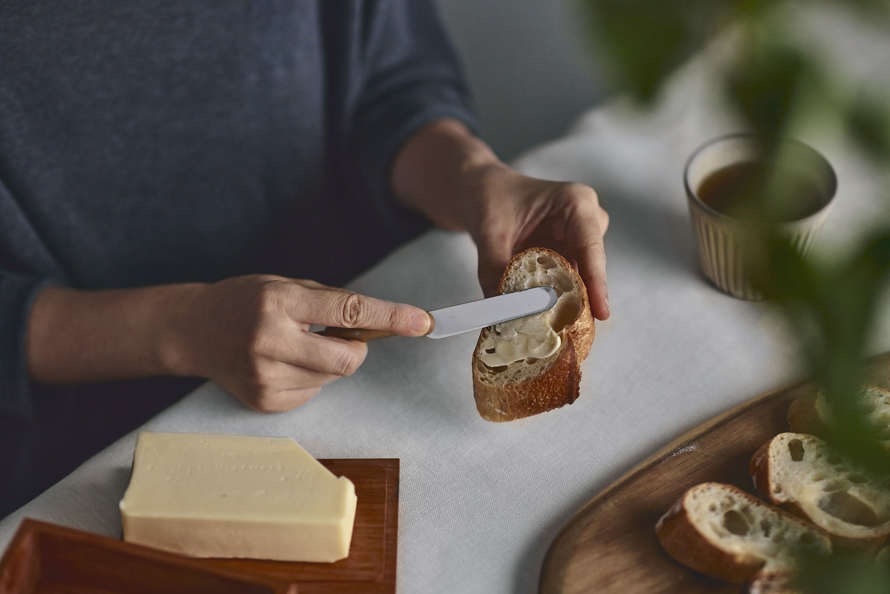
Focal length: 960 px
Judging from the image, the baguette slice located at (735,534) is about 8.7 cm long.
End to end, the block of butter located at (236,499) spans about 11.4 cm.
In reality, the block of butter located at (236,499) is 6.1 cm wide.
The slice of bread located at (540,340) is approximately 5.8 cm in width.
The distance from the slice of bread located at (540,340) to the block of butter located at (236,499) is 18.4 cm.
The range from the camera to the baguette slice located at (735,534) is 48.2 cm.
